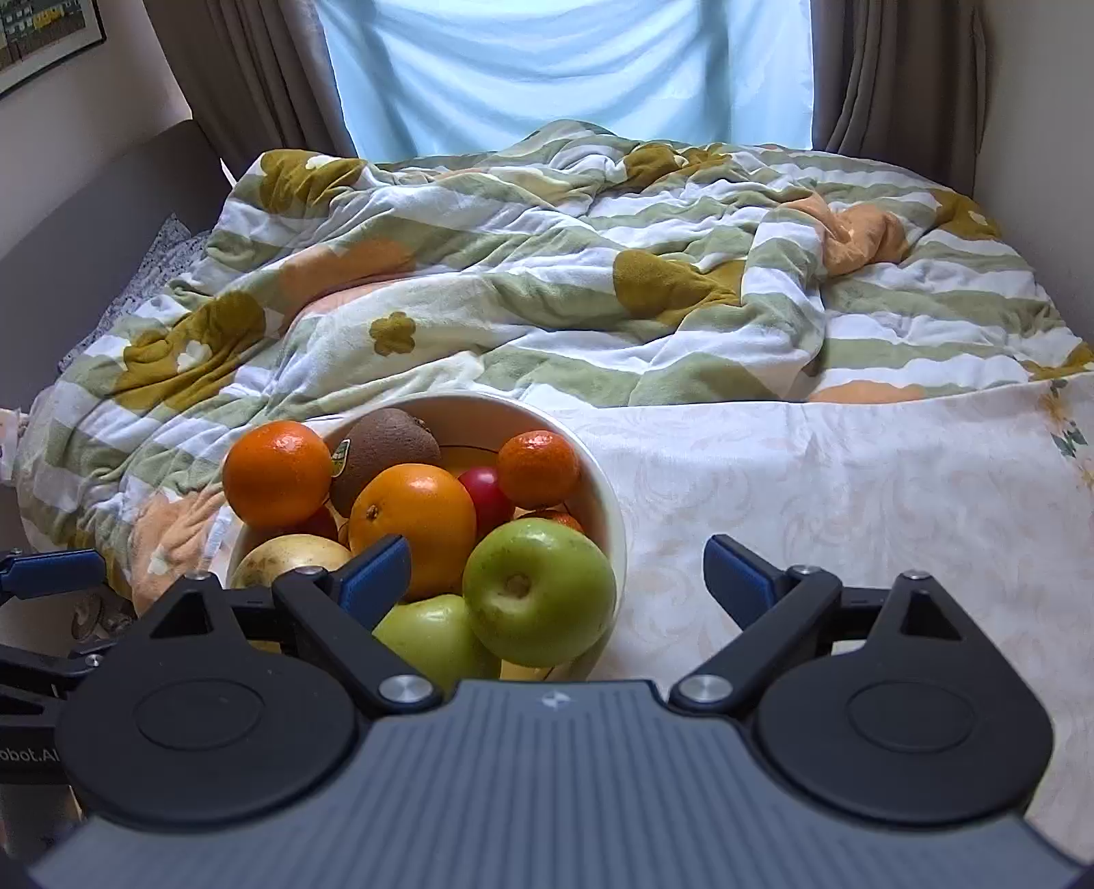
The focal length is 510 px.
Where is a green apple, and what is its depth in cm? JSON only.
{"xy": [537, 581], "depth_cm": 15.0}
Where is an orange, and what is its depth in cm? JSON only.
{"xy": [279, 467], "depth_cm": 20.4}
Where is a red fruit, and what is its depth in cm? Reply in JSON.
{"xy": [491, 505], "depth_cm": 22.3}
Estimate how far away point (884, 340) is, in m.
0.535
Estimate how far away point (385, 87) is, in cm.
114.4
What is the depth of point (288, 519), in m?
0.207
